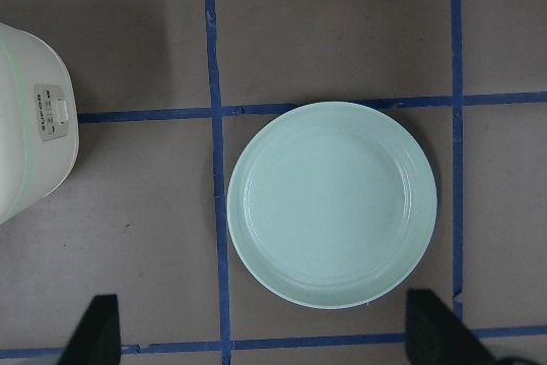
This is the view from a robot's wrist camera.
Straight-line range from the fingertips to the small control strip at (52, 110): 27 cm.
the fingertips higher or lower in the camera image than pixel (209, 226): Lower.
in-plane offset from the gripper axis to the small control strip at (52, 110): 15 cm to the left / 6 cm up.
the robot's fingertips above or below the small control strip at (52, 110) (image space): Below.
